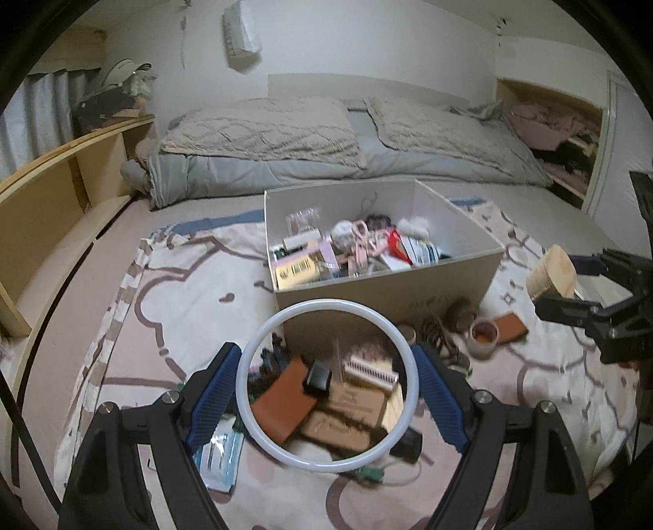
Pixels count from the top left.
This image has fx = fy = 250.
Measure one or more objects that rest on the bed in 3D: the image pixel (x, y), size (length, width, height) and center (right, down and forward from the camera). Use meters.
- roll of tape: [483, 336]; [0.044, 0.043, 0.029]; [0.206, 0.095, 0.277] m

